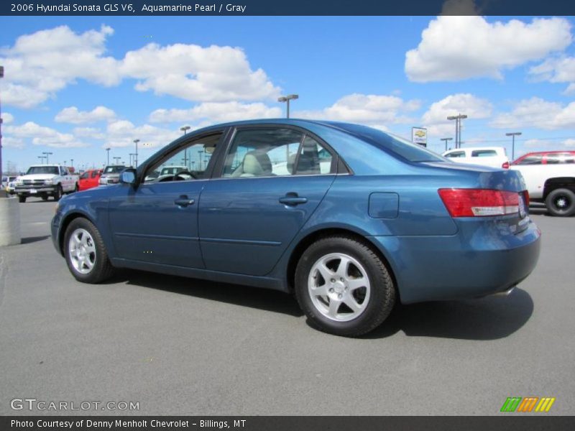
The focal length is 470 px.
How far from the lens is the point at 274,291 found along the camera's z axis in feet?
16.0

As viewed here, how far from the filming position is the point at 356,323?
11.1 ft

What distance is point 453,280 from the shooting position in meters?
3.13

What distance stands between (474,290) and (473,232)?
15.6 inches

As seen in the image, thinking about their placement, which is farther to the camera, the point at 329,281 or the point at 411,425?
the point at 329,281

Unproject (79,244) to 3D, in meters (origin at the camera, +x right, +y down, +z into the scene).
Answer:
(-2.30, 0.32, 5.23)

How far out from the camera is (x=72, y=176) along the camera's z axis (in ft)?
90.2

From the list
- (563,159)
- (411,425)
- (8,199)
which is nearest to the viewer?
(411,425)

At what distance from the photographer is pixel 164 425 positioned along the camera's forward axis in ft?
7.84

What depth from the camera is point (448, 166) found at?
136 inches

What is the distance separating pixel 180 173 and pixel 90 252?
1.45 m

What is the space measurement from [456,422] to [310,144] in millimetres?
2236

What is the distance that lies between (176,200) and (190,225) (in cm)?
29

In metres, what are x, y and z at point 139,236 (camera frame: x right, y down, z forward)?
(-1.45, 0.21, 4.61)

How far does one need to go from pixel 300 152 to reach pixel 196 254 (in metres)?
1.31

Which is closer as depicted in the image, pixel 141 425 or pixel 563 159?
pixel 141 425

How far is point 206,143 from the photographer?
14.5ft

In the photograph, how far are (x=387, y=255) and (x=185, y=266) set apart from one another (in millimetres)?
1944

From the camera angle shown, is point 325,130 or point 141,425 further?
point 325,130

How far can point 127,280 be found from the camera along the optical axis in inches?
211

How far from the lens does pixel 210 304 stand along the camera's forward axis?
14.3ft

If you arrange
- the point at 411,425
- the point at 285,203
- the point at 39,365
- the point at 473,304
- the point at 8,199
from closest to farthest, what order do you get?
the point at 411,425
the point at 39,365
the point at 285,203
the point at 473,304
the point at 8,199

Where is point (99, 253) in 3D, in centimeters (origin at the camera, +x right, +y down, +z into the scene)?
(-200, 41, 502)
